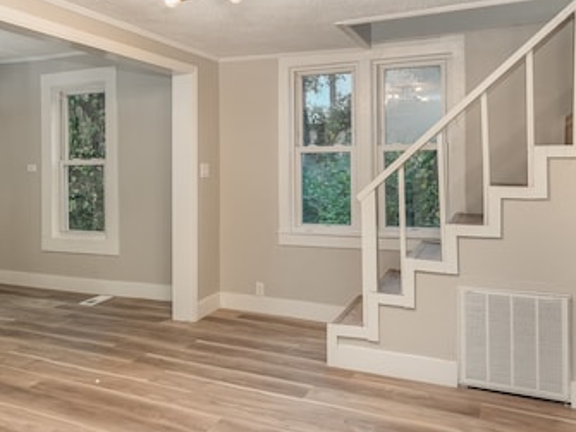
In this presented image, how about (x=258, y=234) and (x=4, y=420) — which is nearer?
(x=4, y=420)

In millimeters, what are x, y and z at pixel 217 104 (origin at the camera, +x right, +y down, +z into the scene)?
(-687, -1092, 4661)

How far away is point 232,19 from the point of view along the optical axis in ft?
10.9

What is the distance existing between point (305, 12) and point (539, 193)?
1.85 m

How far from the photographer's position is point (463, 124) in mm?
3891

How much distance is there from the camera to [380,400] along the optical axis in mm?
3021

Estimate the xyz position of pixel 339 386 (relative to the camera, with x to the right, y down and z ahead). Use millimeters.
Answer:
(319, 1056, 3193)

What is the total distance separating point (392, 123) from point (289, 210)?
4.01 ft

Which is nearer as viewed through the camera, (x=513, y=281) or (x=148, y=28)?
(x=513, y=281)

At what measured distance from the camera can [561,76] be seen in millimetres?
3571

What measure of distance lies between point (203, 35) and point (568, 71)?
274 centimetres

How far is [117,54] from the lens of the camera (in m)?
3.40

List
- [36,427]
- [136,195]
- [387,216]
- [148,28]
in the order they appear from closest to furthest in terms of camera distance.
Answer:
[36,427], [148,28], [387,216], [136,195]

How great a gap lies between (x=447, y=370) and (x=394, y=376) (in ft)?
1.12

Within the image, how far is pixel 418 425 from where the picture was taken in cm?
272

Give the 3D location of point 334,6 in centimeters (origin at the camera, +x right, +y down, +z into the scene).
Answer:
(30, -136, 308)

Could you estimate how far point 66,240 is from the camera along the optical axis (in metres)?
5.35

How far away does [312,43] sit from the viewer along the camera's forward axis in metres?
4.04

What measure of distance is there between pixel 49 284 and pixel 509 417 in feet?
15.5

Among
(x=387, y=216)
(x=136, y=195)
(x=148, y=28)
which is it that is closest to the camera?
(x=148, y=28)

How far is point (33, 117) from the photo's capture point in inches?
211

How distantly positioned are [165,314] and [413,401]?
2.51 meters

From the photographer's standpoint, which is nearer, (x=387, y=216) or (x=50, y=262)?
(x=387, y=216)
